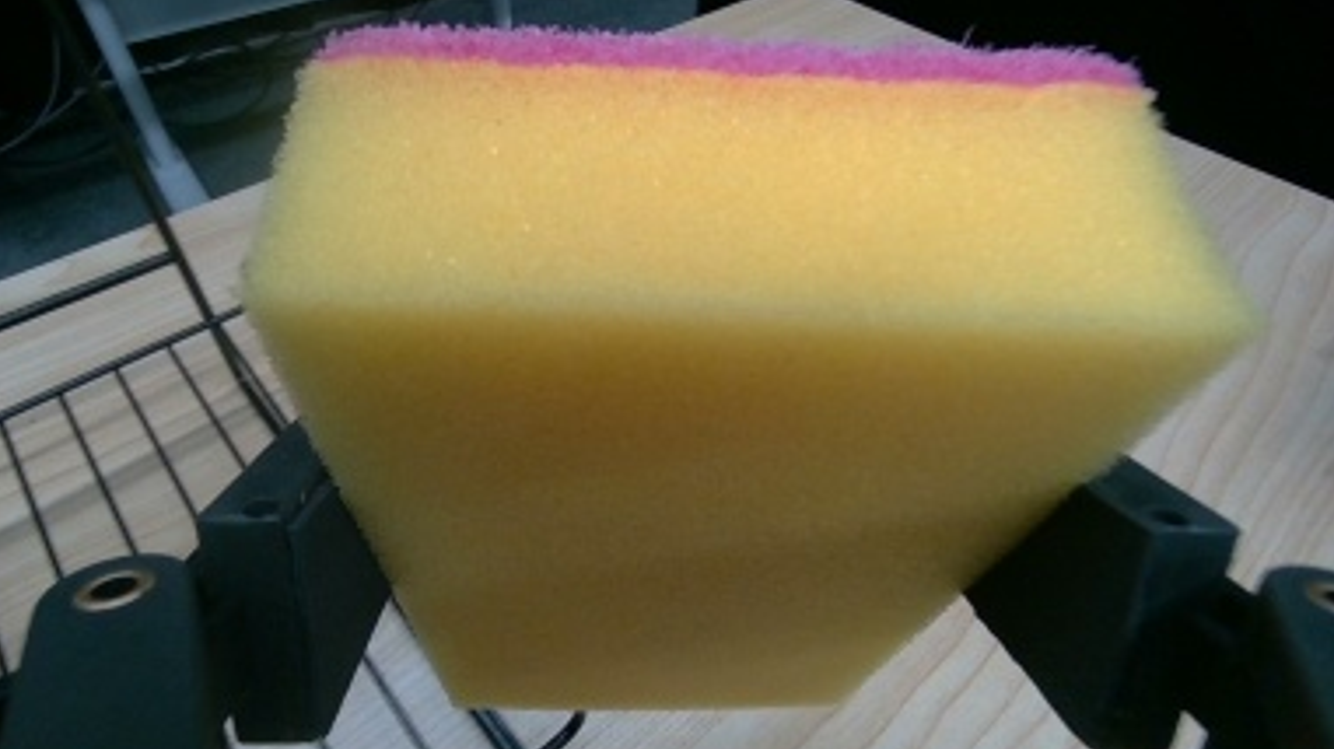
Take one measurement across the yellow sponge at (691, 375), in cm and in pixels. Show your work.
Physical span ≈ 6.1 cm
Edges: (275, 361), (1184, 392)
Span in pixels = √((1184 - 275)² + (392 - 361)²) = 910 px
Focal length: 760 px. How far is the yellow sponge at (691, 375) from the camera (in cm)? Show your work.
Distance = focal length × physical span / span in pixels = 760 × 6.1 / 910 = 5.1 cm
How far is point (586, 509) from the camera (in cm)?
6.6
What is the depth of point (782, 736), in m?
0.212
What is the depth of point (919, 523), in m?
0.070
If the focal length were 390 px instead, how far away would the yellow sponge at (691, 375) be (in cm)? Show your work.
Distance = focal length × physical span / span in pixels = 390 × 6.1 / 910 = 2.6 cm
